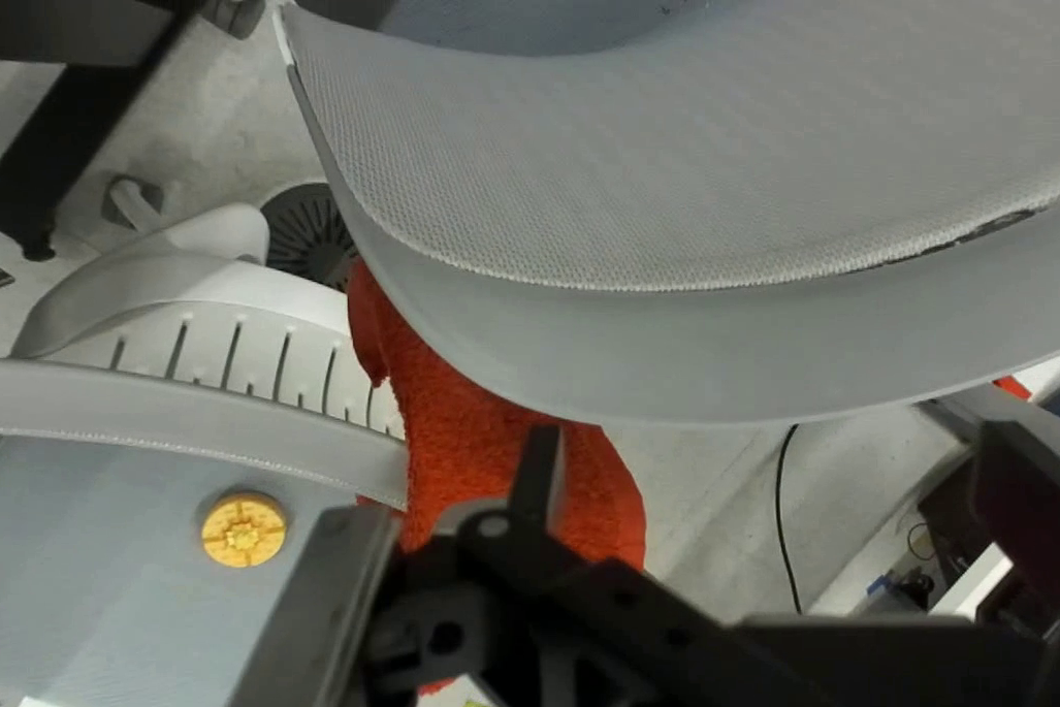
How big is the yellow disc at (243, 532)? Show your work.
Actual size ≈ 7.5 cm
Edge pixels: (243, 492), (243, 567)
Size in the image = 567 − 492 = 75 px
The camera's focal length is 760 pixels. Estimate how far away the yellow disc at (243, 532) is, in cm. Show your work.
Depth = focal length × actual size ÷ size in the image = 760 × 7.5 ÷ 75 = 76.0 cm
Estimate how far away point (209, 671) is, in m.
0.78
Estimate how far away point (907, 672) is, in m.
0.09
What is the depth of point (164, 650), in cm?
75.5
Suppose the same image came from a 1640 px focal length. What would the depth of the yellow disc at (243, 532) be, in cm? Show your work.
Depth = focal length × actual size ÷ size in the image = 1640 × 7.5 ÷ 75 = 164.0 cm
